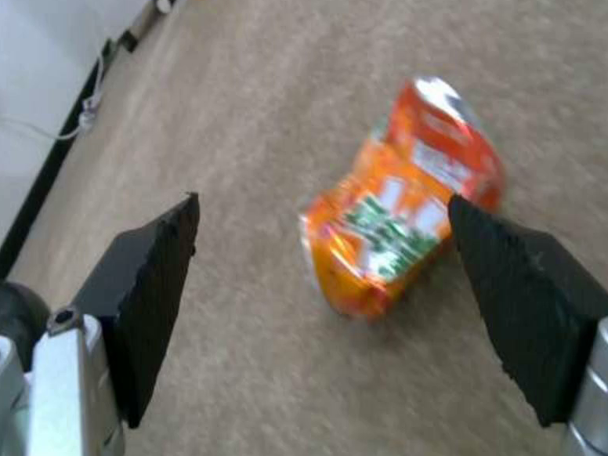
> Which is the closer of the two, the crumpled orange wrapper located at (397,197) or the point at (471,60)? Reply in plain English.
Weighing the crumpled orange wrapper located at (397,197) against the point at (471,60) for camera distance, the nearer is the crumpled orange wrapper located at (397,197).
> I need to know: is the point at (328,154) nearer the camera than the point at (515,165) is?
No
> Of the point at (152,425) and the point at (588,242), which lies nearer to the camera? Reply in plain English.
From the camera's viewpoint, the closer of the point at (152,425) and the point at (588,242) is the point at (588,242).
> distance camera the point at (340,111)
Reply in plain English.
The z-distance from the camera to the point at (340,111) is 32.4 centimeters.
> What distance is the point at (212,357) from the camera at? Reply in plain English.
Along the camera's viewing axis, the point at (212,357) is 30.9 centimeters out.
